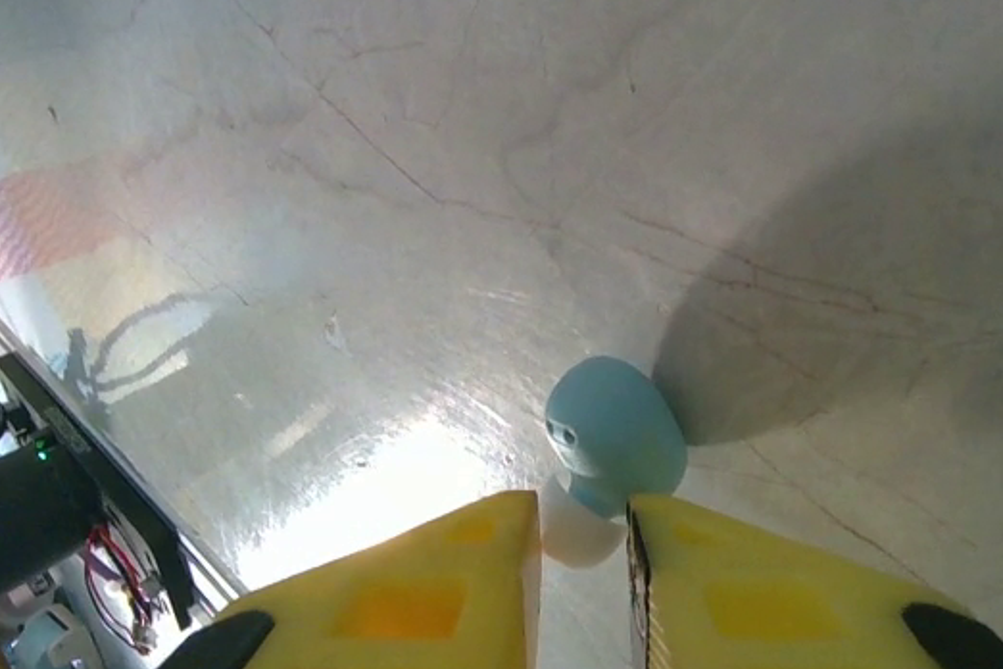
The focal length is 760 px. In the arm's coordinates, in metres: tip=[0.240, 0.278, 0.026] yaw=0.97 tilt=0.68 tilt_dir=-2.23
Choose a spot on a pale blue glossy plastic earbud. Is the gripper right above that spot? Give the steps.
Pale blue glossy plastic earbud: pixel (615, 433)
Going straight down, the gripper lands at: (613, 502)
Offset right in the image ≈ -0.001 m
Offset up in the image ≈ 0.009 m
Image right, in the arm's axes = (cos(yaw), sin(yaw)) = (cos(0.97), sin(0.97)) = (0.565, 0.825)
Image up, in the arm's axes = (-sin(yaw), cos(yaw)) = (-0.825, 0.565)
Move = offset right · image right + offset up · image up = -0.001 · (0.565, 0.825) + 0.009 · (-0.825, 0.565) = (-0.008, 0.004) m
Goal = tip + move = (0.240, 0.278) + (-0.008, 0.004) = (0.232, 0.282) m
Length of the move = √((-0.008)² + 0.004²) = 0.009 m
Lined up (within 0.02 m)? 0.009 < 0.02, so yes
